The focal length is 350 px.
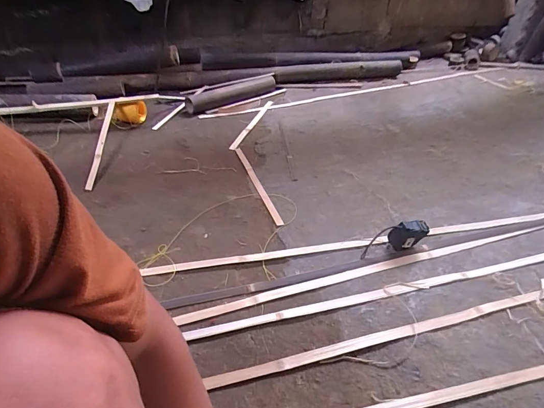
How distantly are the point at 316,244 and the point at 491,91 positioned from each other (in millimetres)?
1501

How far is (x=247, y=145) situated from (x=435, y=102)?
95.7 cm

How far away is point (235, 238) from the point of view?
2.988ft

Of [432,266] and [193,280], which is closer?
[193,280]

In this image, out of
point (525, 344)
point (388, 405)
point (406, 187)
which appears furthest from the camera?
point (406, 187)

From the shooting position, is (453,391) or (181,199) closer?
(453,391)

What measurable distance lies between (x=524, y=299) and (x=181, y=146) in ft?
3.68

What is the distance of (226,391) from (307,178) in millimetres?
710

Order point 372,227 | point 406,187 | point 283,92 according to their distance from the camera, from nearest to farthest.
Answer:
1. point 372,227
2. point 406,187
3. point 283,92

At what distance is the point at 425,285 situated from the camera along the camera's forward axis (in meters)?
0.81

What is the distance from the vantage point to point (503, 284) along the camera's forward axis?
818 mm

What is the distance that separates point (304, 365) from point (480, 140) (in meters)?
1.23

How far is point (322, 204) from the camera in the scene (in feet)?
3.43

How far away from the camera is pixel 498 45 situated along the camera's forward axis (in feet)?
7.03

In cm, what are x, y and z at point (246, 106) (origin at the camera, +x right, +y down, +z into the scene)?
(-11.5, -42.9, 156.4)

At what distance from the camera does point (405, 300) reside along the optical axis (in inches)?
30.19

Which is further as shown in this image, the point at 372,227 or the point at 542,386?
the point at 372,227

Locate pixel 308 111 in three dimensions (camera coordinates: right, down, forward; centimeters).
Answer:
(15.9, -40.0, 154.8)

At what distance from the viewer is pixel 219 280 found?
0.79 metres

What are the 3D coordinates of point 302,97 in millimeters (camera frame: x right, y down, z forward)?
(141, -498, 1684)

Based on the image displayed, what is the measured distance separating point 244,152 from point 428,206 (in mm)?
641

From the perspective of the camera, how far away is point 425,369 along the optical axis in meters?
0.65

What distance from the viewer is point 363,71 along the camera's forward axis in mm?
1819
